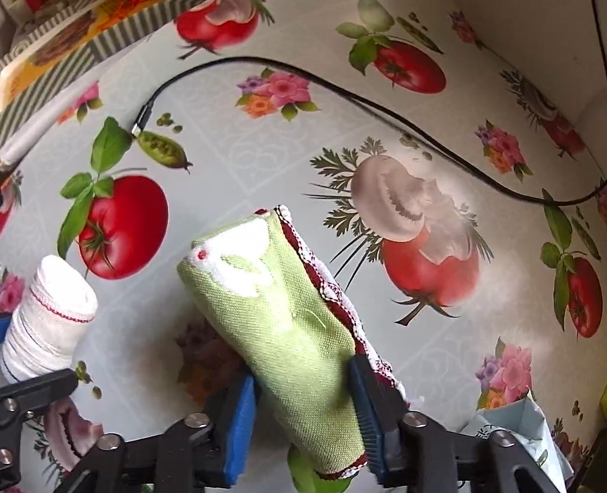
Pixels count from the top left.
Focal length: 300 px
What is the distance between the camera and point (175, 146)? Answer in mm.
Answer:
177
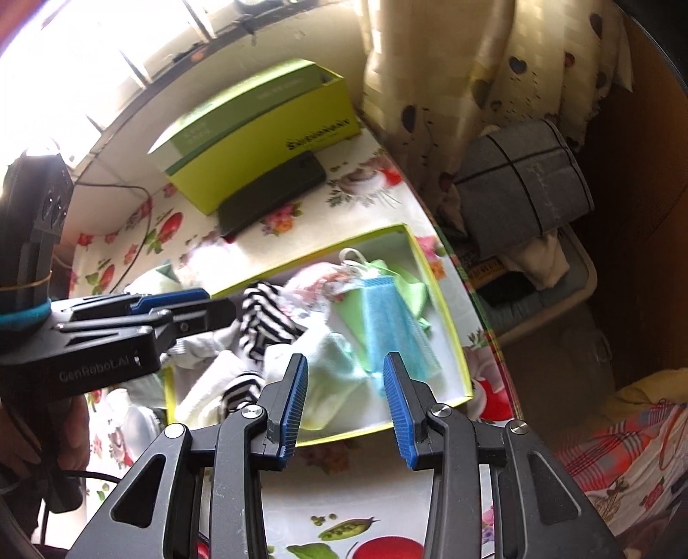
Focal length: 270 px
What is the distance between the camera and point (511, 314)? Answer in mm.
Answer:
469
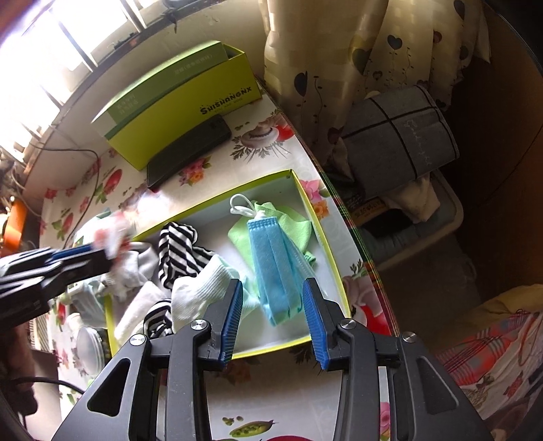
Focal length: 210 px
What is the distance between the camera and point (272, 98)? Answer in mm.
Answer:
314
